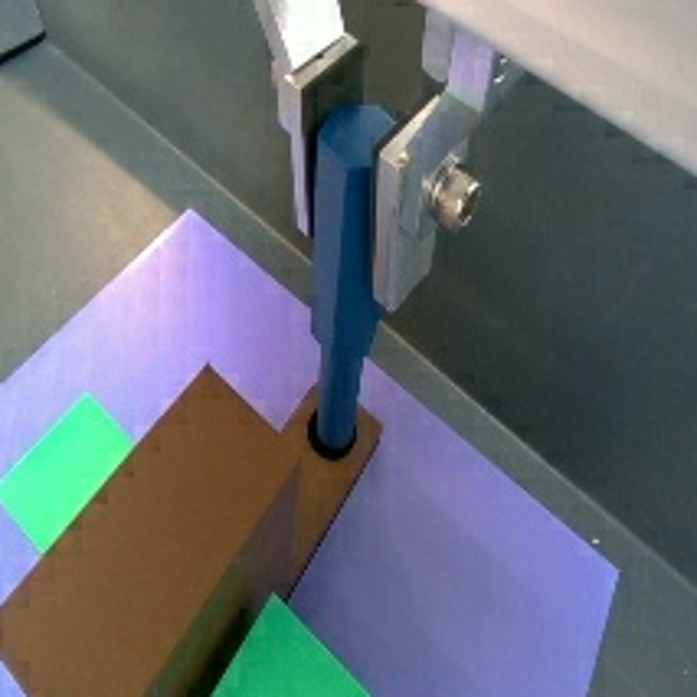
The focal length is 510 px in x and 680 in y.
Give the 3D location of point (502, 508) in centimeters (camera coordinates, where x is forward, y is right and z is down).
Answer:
(20.6, 6.2, 4.8)

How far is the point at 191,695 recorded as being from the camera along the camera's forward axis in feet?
0.390

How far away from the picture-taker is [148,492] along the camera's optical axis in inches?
4.24

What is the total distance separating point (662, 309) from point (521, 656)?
13.2cm

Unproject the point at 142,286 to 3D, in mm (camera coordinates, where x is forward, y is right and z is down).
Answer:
(230, -94, -21)

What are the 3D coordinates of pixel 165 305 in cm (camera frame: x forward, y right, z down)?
(22.7, -8.3, -1.4)

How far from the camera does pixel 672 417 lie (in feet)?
0.793

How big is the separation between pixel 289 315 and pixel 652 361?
169 millimetres

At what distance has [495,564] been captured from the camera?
0.195 m

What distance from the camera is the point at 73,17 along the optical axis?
14.53 inches

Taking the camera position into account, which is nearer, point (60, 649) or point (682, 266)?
point (60, 649)

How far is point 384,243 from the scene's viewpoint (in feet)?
0.423

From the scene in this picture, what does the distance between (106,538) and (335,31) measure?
106mm

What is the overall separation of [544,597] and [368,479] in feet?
0.240

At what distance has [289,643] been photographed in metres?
0.121

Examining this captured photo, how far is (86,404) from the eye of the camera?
0.466ft

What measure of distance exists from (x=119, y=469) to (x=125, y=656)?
0.029 metres

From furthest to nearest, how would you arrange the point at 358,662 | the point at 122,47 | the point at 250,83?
the point at 122,47
the point at 250,83
the point at 358,662

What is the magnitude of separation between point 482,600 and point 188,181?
268 millimetres

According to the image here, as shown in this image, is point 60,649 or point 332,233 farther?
point 332,233

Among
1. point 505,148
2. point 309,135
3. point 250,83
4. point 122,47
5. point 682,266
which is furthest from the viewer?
point 122,47

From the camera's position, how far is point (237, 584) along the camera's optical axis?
0.374ft
